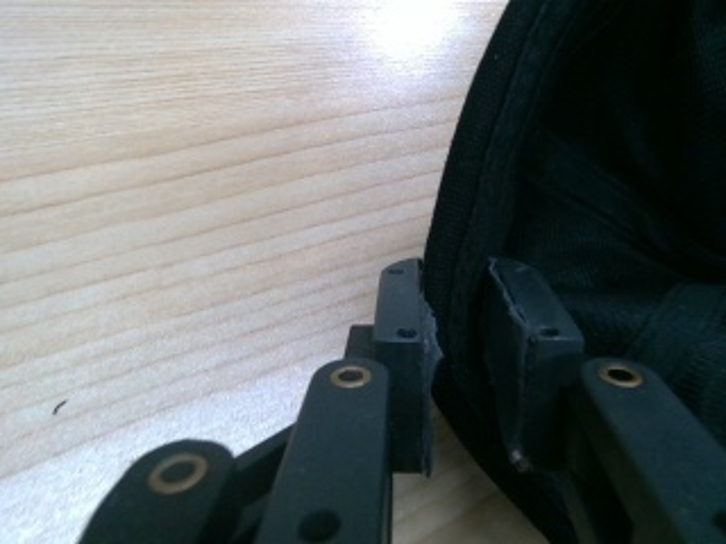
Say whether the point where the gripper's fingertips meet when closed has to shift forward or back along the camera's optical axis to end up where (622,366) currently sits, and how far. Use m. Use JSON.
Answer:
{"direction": "back", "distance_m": 0.043}

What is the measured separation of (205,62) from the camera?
0.556 ft

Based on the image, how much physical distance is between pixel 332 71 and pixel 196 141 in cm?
5.6

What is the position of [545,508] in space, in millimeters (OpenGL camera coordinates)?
(33, -43, -86)

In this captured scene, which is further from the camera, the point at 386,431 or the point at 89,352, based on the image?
the point at 89,352

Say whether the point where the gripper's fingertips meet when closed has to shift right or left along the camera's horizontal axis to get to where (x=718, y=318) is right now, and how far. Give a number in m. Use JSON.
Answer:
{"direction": "right", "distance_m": 0.066}

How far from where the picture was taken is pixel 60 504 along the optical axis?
0.103 meters

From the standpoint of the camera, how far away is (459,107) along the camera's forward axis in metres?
0.178

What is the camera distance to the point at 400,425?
0.258ft

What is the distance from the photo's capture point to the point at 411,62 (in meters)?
0.187

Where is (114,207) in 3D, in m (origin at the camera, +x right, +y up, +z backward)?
(-0.066, 0.017, -0.138)

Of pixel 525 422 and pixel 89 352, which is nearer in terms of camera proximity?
pixel 525 422

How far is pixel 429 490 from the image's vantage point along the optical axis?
11.3cm

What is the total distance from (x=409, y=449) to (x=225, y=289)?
7.1 centimetres

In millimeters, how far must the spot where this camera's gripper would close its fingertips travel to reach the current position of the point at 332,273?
38

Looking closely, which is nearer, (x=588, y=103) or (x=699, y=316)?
(x=699, y=316)

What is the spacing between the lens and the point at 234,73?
0.554 feet

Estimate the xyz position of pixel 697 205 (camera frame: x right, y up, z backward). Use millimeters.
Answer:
(94, 19, -131)

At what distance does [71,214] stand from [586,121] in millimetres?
147

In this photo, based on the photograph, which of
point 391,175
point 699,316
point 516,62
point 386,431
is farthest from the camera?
point 391,175

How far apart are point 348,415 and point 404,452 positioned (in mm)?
21

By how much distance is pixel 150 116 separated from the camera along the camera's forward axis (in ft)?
0.507

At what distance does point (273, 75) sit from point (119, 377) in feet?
0.359

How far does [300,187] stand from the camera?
150mm

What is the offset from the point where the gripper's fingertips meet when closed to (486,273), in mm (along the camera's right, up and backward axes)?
(6, 7, 14)

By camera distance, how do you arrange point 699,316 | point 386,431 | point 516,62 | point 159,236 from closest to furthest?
point 386,431 < point 516,62 < point 699,316 < point 159,236

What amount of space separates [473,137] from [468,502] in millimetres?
82
